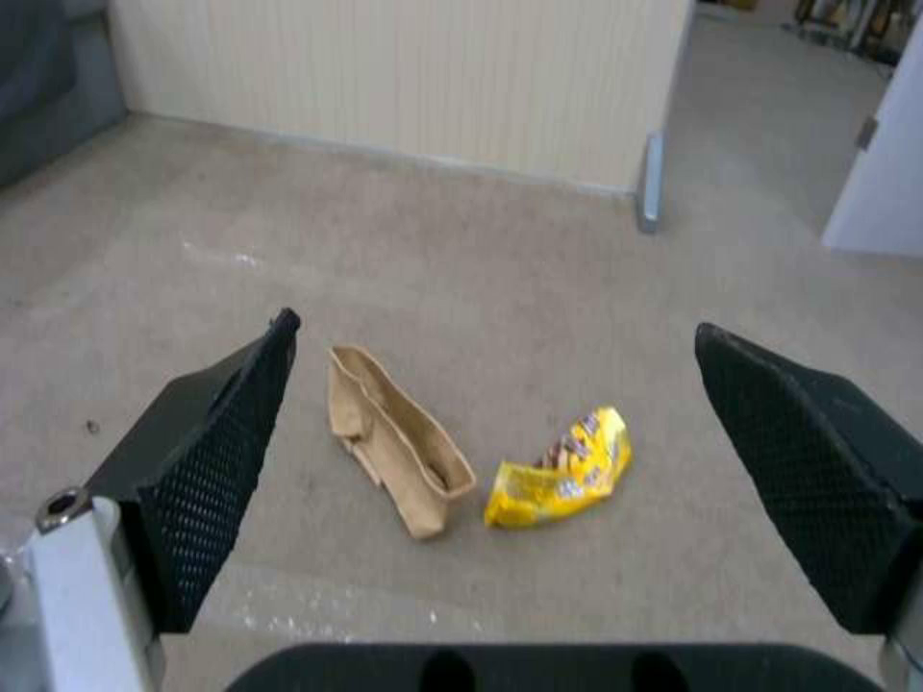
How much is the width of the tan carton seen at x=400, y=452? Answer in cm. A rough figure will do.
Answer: Roughly 9 cm.
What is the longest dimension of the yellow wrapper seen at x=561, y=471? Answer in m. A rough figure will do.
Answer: Roughly 0.19 m.
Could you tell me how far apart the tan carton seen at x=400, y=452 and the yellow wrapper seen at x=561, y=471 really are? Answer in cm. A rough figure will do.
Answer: Roughly 17 cm.
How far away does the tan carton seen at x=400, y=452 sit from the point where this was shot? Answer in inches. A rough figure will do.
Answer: Roughly 20 in.
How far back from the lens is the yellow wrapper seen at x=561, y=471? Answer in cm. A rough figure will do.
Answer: Roughly 51 cm.
